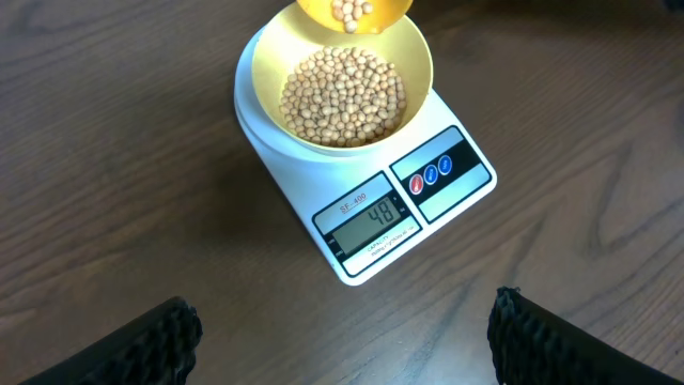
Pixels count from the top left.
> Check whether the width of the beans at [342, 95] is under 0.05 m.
no
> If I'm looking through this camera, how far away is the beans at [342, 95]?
about 25.9 cm
